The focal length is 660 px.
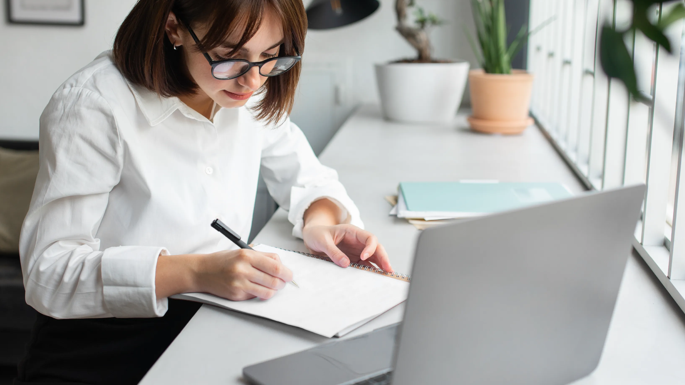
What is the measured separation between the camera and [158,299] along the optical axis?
933 mm

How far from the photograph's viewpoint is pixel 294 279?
98 centimetres

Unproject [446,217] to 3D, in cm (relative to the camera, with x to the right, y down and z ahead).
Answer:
(21, 5, 133)

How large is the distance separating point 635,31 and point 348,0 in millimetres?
2447

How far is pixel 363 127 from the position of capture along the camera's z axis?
240 cm

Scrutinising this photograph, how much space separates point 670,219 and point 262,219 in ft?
6.43

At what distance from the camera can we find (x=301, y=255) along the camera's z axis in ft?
3.55

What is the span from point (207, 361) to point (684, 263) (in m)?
0.72

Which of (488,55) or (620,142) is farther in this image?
(488,55)

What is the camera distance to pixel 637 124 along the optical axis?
1395mm

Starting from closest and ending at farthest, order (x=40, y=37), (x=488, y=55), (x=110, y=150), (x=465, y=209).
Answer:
1. (x=110, y=150)
2. (x=465, y=209)
3. (x=488, y=55)
4. (x=40, y=37)

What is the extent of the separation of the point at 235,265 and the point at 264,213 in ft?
6.72

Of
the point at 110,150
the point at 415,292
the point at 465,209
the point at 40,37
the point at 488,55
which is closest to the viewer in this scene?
the point at 415,292

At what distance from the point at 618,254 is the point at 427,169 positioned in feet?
3.60

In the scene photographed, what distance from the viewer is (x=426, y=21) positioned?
105 inches

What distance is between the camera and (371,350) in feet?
2.47

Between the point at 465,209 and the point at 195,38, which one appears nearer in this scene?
the point at 195,38

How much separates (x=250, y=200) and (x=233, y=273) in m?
0.41

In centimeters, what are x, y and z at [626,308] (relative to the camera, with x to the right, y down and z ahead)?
(40, 16, 93)

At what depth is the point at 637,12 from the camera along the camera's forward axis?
0.28 meters

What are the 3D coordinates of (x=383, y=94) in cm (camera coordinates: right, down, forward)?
(16, -38, 252)

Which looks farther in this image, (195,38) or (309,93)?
(309,93)

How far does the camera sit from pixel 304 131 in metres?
3.03
